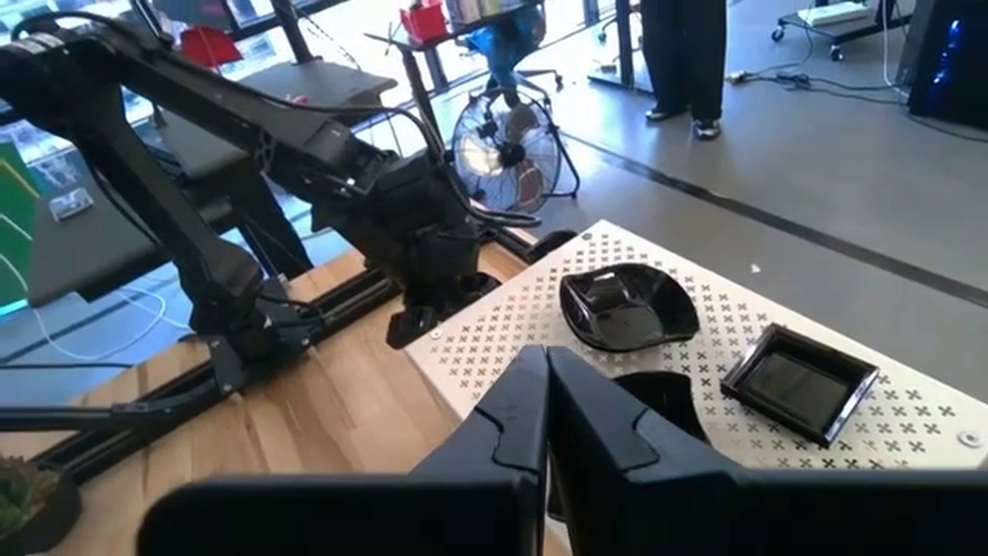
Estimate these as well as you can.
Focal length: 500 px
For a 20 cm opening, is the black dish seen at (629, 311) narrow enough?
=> yes
